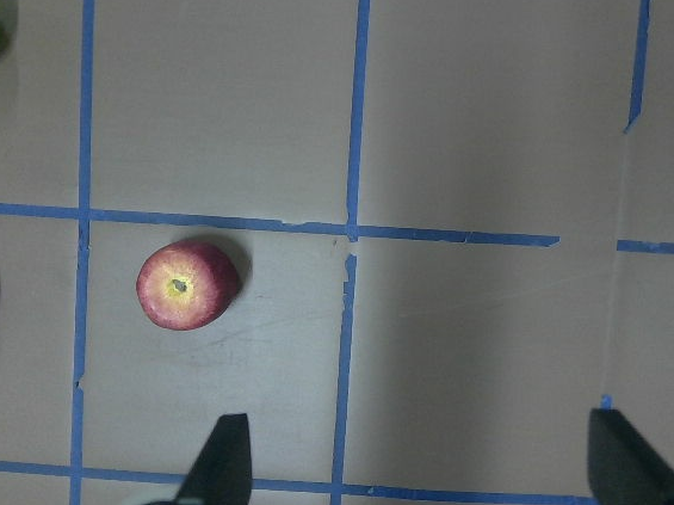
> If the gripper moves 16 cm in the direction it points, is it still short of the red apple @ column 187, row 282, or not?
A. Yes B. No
A
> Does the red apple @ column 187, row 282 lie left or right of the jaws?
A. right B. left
B
